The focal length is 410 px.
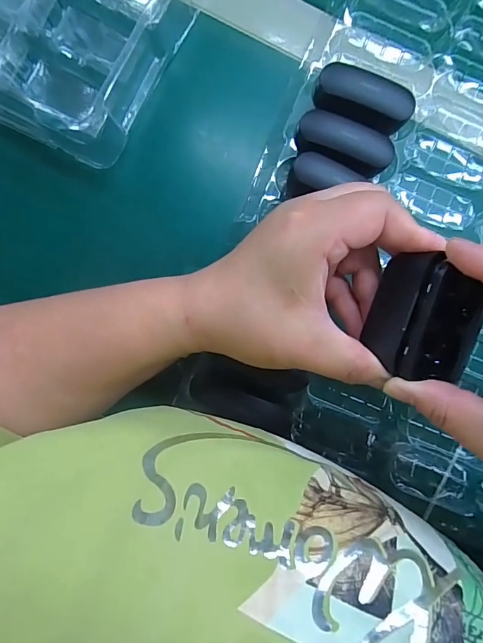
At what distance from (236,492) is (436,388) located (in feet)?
0.36

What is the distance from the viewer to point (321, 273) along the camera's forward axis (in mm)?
198

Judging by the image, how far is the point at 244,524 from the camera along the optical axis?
0.20m

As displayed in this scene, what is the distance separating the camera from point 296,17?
30.2 centimetres

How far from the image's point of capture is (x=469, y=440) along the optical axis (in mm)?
184

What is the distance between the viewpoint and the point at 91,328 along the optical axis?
222 mm

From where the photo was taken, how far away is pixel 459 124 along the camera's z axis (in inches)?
11.95

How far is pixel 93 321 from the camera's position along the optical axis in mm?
225

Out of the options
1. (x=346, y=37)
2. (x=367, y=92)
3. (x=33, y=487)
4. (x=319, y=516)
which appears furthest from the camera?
(x=346, y=37)

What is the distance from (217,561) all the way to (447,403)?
125 millimetres

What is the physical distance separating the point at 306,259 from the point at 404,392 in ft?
0.27

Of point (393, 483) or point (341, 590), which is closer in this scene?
point (341, 590)

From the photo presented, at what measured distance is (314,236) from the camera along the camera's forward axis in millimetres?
190

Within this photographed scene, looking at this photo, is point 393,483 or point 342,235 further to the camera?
point 393,483

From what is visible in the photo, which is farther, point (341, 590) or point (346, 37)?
point (346, 37)

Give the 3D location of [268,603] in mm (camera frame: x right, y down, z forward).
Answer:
(12, 123, 178)

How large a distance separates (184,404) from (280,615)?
0.14 metres

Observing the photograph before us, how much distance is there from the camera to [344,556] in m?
0.19

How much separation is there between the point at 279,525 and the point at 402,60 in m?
0.32

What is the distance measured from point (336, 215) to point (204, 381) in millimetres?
152

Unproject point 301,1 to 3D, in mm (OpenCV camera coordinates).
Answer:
(44, -233, 298)

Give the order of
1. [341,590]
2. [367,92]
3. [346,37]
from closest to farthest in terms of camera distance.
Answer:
[341,590]
[367,92]
[346,37]

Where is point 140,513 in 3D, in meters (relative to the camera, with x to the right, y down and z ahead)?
(-0.040, 0.077, 0.163)
